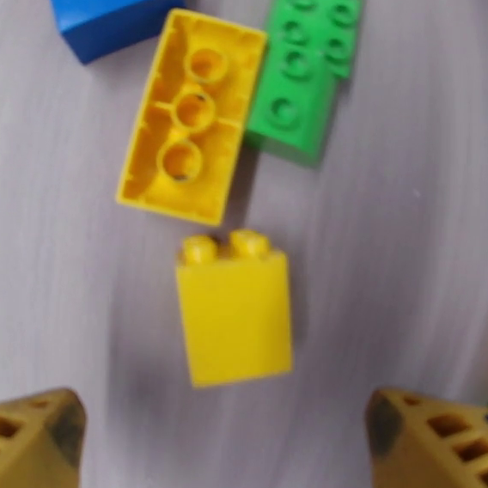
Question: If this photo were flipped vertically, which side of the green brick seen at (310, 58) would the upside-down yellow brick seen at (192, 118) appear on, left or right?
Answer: Left.

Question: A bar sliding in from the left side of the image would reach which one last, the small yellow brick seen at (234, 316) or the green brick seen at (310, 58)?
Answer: The green brick.

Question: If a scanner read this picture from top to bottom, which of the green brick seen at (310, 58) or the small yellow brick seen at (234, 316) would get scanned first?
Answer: The green brick.

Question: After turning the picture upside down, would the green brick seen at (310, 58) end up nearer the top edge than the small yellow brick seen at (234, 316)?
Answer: No.

